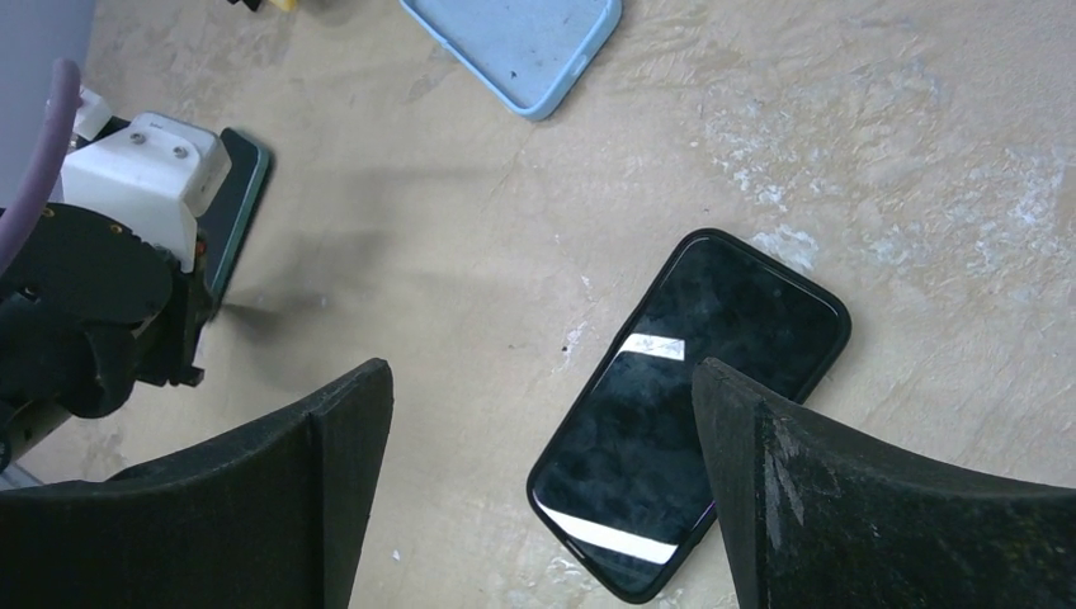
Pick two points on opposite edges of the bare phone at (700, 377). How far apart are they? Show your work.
Real span ≈ 14.9 cm
Edges: (572, 551), (782, 267)
Apparent span = √((782 − 572)² + (551 − 267)²) = 353 px
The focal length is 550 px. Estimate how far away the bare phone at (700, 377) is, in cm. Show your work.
Depth = focal length × real span / apparent span = 550 × 14.9 / 353 = 23.2 cm
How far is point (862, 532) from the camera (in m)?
0.07
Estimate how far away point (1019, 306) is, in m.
0.18
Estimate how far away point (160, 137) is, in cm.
26.6
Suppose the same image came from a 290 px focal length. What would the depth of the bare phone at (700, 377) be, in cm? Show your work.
Depth = focal length × real span / apparent span = 290 × 14.9 / 353 = 12.2 cm
